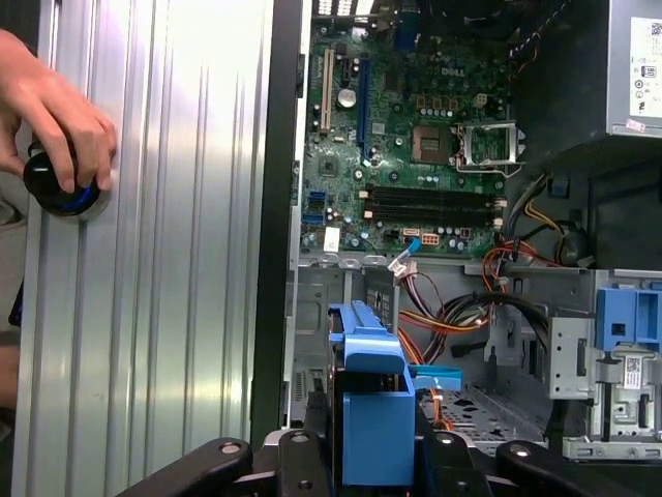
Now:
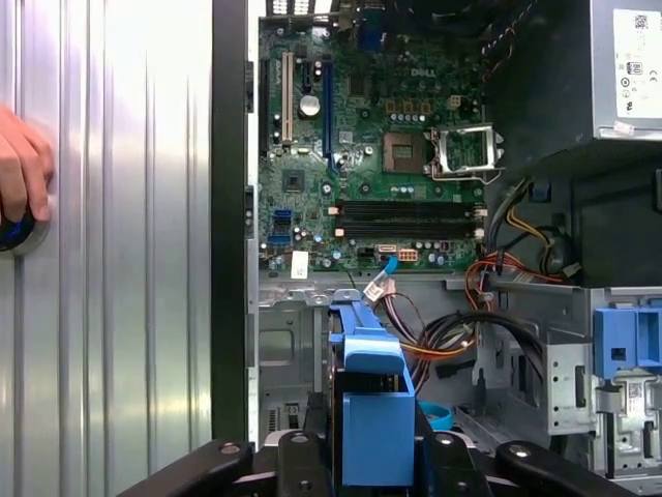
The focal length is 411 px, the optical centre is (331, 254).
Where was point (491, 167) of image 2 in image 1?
[513, 161]
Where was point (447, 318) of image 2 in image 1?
[464, 298]
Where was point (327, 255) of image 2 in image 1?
[355, 235]
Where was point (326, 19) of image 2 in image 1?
[366, 20]
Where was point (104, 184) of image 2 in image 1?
[160, 162]
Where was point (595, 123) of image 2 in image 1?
[608, 120]
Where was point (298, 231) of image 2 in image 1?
[330, 212]
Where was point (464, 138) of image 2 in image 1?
[489, 134]
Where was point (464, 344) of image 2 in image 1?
[479, 322]
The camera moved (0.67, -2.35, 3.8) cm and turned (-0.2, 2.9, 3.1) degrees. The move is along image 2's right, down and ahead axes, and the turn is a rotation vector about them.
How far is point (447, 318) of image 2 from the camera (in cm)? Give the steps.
In image 1: (464, 298)
Lens distortion: small
Corrected for the turn = (464, 298) rotated by (0.2, -2.9, -3.1) degrees = (443, 289)
Disparity in y = 289 - 318 = -29 px
Pixels from centre = 289 - 254 = 35 px
Depth = (focal length × move down - pixels from centre × move ahead) / disparity = (411 × (-2.35) - 35 × 3.8) / (-29) = (-965.85 - 133) / (-29) = -1098.85 / (-29) = 37.9 cm
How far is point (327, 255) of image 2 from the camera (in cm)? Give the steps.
In image 1: (355, 235)
Lens distortion: small
Corrected for the turn = (355, 235) rotated by (0.2, -2.9, -3.1) degrees = (333, 233)
Disparity in y = 233 - 255 = -22 px
Pixels from centre = 233 - 254 = -21 px
Depth = (focal length × move down - pixels from centre × move ahead) / disparity = (411 × (-2.35) - (-21) × 3.8) / (-22) = (-965.85 - (-79.8)) / (-22) = -886.05 / (-22) = 40.3 cm
